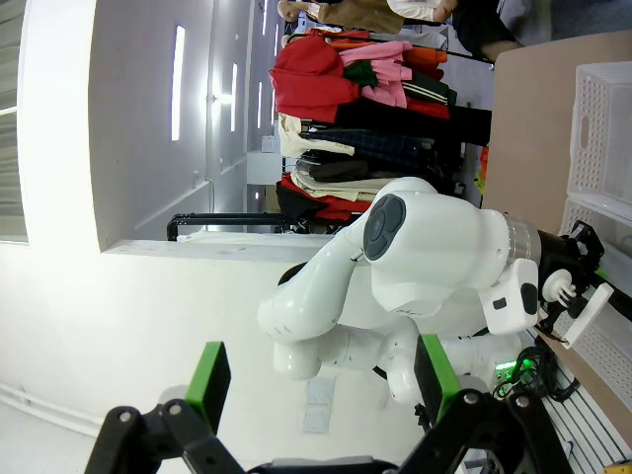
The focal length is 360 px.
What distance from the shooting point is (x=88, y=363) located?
81.48 inches

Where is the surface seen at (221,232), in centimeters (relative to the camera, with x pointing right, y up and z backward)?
(-67.5, 8.2, -245.1)

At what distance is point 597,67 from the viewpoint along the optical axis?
358 millimetres

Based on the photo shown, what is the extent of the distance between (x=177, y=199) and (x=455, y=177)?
2541 mm

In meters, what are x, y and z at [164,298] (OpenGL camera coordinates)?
(-0.886, -0.314, -1.924)

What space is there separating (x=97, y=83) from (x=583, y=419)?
248.9 cm

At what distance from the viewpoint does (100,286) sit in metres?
1.902

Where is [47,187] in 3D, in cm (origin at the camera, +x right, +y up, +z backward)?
(-161.5, 34.2, -169.1)

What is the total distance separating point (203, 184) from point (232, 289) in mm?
2289

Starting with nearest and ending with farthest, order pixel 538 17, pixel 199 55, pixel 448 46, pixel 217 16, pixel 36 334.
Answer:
1. pixel 538 17
2. pixel 36 334
3. pixel 448 46
4. pixel 199 55
5. pixel 217 16

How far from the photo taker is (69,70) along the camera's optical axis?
1480mm

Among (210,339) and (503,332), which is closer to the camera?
(503,332)

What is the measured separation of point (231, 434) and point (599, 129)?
2.614 metres

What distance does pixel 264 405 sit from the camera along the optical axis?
2162 mm

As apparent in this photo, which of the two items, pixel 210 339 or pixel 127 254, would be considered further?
pixel 210 339

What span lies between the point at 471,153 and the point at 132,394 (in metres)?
3.167

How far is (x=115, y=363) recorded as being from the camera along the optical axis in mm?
2066

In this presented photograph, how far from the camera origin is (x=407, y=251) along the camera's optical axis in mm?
317

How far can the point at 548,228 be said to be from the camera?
0.617m

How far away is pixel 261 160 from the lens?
5.806m

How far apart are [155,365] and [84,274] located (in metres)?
0.741

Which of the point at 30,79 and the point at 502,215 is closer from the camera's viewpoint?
the point at 502,215

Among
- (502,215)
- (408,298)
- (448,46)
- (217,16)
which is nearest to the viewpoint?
(502,215)
